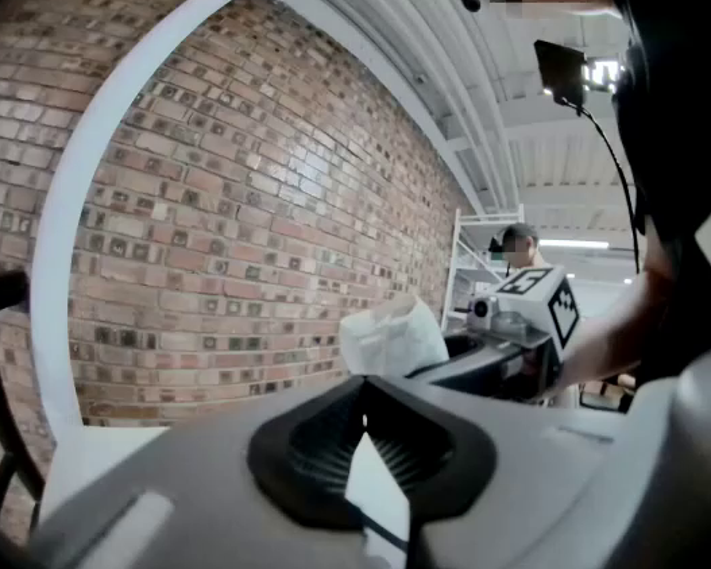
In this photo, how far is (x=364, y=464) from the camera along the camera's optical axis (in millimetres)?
336

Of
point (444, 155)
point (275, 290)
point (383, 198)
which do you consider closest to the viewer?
point (275, 290)

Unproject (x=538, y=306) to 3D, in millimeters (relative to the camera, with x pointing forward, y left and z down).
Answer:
(132, -149, 19)

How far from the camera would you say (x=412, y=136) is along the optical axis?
1211mm

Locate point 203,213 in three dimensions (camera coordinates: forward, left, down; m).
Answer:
(0.487, 0.442, -0.203)

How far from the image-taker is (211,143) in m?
0.46

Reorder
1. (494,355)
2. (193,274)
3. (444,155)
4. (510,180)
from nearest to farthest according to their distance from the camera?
1. (494,355)
2. (193,274)
3. (444,155)
4. (510,180)

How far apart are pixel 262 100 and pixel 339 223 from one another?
570 millimetres

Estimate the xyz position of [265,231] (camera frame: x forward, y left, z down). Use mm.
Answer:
(630, 301, -177)

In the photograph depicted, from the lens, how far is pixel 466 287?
215.2cm

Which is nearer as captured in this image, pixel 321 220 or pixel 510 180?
pixel 321 220

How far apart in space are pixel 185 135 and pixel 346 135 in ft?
2.20

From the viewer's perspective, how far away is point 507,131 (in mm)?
1300

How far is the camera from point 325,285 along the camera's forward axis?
0.83m

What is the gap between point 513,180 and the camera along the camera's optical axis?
1.90 metres

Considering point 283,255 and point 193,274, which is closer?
point 193,274

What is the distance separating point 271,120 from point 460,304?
219.8 centimetres

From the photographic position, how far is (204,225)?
1.625 feet

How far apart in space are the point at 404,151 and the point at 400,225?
1.673ft

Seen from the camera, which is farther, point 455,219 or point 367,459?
point 455,219

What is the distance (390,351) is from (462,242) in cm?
206.5

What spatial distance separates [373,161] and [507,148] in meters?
1.63

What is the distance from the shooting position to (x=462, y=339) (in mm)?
185
